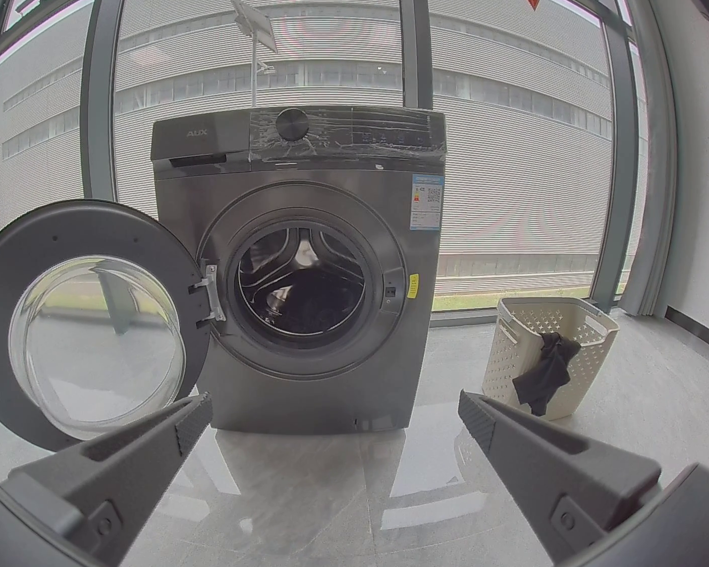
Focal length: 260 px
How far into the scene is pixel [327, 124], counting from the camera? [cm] 42.3 centimetres
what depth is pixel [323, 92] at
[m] 0.938 metres
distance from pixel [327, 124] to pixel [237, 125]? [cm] 16.8 centimetres
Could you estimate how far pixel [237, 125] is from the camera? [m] 0.401 metres
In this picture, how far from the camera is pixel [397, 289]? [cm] 56.8 centimetres
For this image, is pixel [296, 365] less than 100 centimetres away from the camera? Yes
